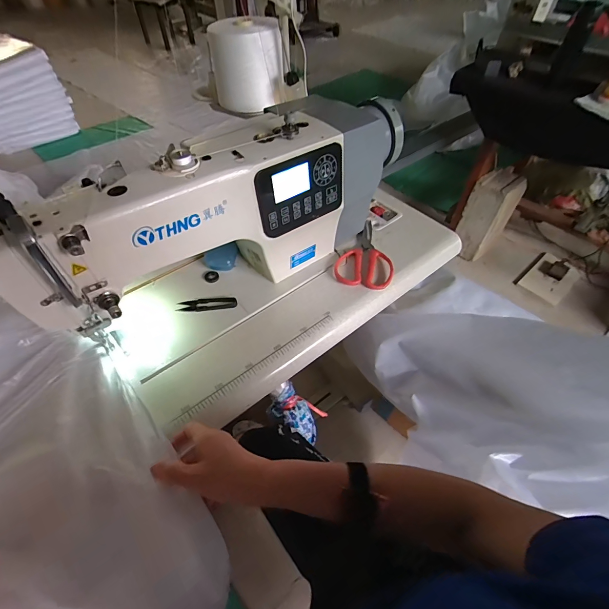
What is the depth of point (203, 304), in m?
0.57
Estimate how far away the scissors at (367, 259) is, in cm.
65.0
